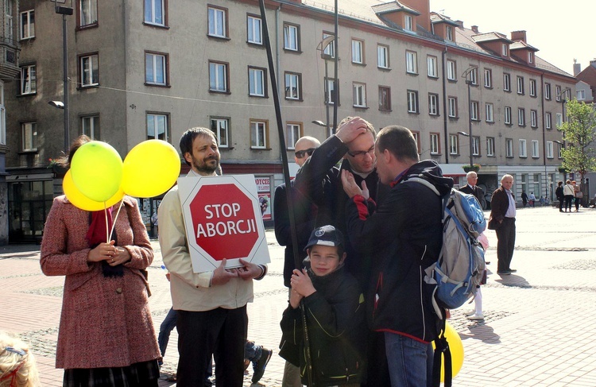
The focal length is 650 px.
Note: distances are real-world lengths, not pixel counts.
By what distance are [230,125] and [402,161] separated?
30.7m

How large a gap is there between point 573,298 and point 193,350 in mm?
7425

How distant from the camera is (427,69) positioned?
46688mm

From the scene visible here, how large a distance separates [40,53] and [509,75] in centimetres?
3902

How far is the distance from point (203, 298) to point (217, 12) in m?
31.3

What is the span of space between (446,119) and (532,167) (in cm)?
1476

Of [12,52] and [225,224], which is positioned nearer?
[225,224]

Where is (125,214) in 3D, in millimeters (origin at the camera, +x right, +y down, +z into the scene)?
(-1099, 132, 4129)

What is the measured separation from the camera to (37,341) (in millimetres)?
7664

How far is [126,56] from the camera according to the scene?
1153 inches

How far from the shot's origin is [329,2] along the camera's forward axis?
40844 mm

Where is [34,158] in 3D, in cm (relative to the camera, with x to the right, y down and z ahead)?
(-1325, -176, 3250)

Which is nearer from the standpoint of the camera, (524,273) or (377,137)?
(377,137)

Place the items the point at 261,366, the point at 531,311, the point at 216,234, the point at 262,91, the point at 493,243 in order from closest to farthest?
the point at 216,234, the point at 261,366, the point at 531,311, the point at 493,243, the point at 262,91

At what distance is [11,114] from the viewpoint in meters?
33.4

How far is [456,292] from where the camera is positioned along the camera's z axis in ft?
10.3

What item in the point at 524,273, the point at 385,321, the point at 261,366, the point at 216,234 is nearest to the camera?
the point at 385,321

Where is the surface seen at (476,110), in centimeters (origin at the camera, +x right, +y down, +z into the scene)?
(1424, -660, 5159)

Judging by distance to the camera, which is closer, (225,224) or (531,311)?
(225,224)

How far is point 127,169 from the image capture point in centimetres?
410

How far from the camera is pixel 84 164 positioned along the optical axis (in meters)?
3.80

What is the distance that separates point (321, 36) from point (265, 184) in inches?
388

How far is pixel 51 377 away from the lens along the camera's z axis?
600 centimetres
